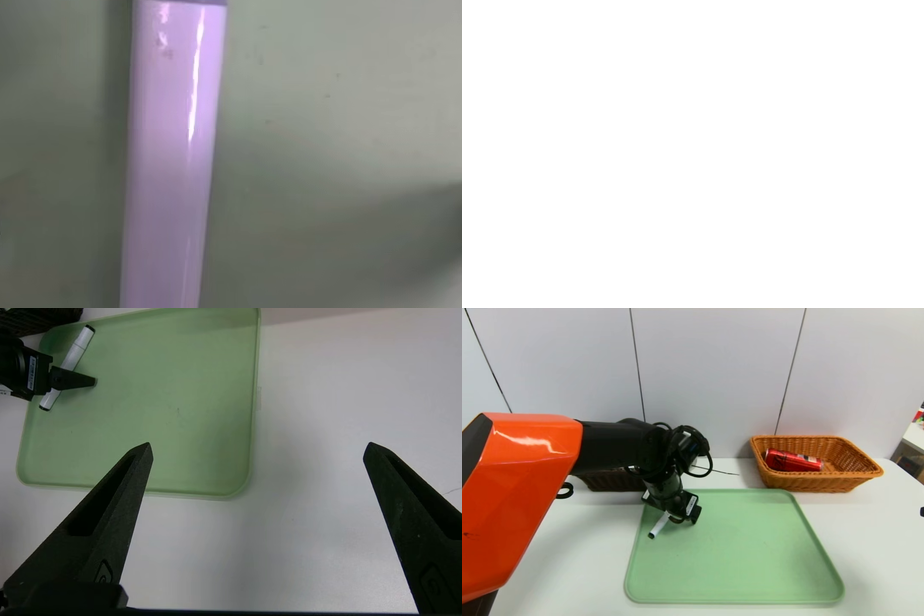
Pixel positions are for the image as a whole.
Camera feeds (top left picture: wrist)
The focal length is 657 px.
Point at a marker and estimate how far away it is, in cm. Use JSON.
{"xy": [165, 224], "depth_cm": 12.2}
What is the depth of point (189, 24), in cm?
11.0
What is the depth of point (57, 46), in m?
0.125
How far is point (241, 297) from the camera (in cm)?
13.9
